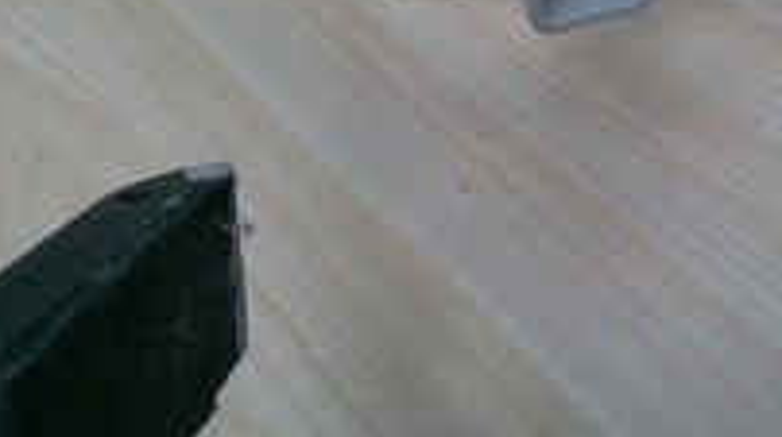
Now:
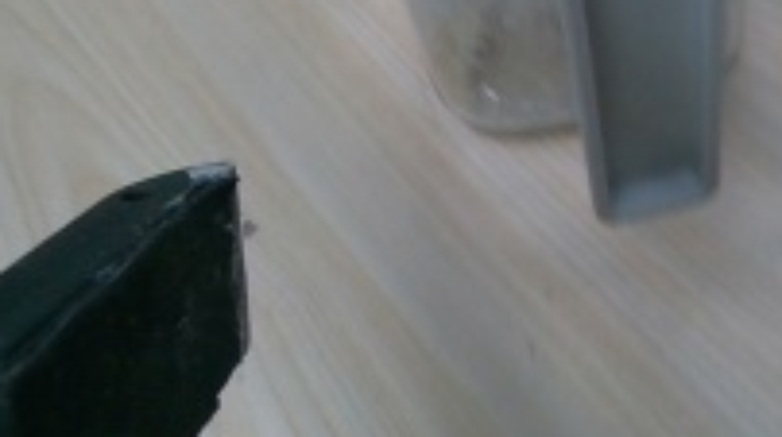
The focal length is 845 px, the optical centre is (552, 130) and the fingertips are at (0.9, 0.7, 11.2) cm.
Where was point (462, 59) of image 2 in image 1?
out of view
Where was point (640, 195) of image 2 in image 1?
[577, 4]
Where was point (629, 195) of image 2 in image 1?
[565, 5]
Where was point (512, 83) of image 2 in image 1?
out of view
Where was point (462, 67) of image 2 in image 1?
out of view
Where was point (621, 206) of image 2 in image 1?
[557, 17]
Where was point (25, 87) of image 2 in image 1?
out of view
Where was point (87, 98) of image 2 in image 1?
out of view
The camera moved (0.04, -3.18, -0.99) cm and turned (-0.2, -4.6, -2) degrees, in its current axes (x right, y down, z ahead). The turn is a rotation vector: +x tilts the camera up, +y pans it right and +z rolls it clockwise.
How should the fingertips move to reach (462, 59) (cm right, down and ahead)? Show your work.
Match in image 1: out of view, so can't triangulate
Depth ≈ 17.5 cm
Right of the camera = (x − centre x) × depth ÷ focal length = (462 − 552) × 17.5 ÷ 845 = -1.9 cm
Down from the camera = (y − centre y) × depth ÷ focal length = (59 − 130) × 17.5 ÷ 845 = -1.5 cm
From the fingertips = (right, down, depth) − fingertips = (-1.9, -1.5, 17.5) − (0.9, 0.7, 11.2) = (-2.8, -2.2, 6.3) cm
Between the fingers? no
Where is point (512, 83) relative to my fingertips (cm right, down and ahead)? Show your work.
Match in image 1: out of view, so can't triangulate
Depth ≈ 17.7 cm
Right of the camera = (x − centre x) × depth ÷ focal length = (512 − 552) × 17.7 ÷ 845 = -0.8 cm
Down from the camera = (y − centre y) × depth ÷ focal length = (83 − 130) × 17.7 ÷ 845 = -1.0 cm
From the fingertips = (right, down, depth) − fingertips = (-0.8, -1.0, 17.7) − (0.9, 0.7, 11.2) = (-1.7, -1.7, 6.5) cm
Between the fingers? no
